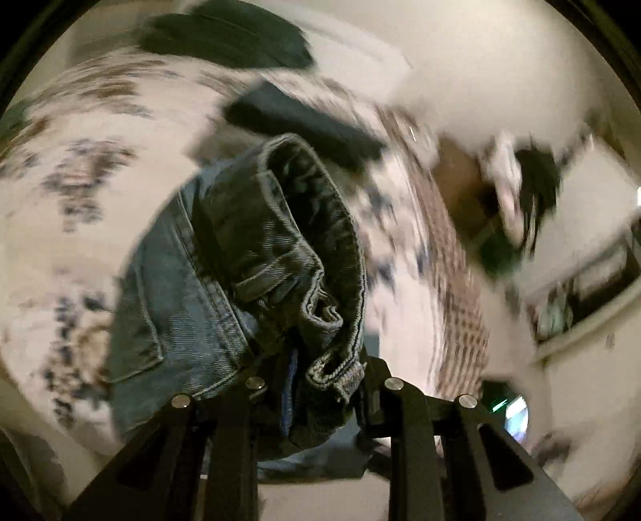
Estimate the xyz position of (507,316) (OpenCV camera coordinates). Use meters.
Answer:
(1.691, 0.420, 1.735)

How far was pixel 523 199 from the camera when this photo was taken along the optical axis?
122.2cm

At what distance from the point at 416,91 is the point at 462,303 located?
5.889 feet

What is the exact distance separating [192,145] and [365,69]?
5.144ft

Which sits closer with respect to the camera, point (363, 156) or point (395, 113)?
point (363, 156)

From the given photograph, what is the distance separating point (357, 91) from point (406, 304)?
1.669 metres

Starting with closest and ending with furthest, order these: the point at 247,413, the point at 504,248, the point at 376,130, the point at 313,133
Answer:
the point at 247,413, the point at 313,133, the point at 376,130, the point at 504,248

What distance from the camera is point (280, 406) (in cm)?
6.4

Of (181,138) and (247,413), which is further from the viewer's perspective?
(181,138)

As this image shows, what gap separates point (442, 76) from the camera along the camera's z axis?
1282mm

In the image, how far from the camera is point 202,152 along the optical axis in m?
0.386

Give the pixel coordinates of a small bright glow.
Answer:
(517,417)

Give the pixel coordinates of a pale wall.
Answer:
[481,60]

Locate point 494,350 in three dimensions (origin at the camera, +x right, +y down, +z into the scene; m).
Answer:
(1.232, 0.566, 1.363)

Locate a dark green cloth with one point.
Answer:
(224, 40)

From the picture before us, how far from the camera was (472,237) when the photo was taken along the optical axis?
78.88 inches

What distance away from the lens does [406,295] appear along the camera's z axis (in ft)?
1.404

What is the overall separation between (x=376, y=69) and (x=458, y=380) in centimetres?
186.5

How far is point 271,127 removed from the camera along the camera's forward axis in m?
0.354

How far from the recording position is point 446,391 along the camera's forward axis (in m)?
0.354
